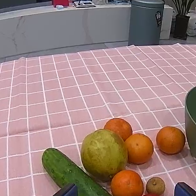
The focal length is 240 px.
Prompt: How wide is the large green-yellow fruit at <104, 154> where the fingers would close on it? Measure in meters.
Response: Roughly 0.063 meters.

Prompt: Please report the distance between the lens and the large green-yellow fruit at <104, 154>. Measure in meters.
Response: Roughly 0.295 meters.

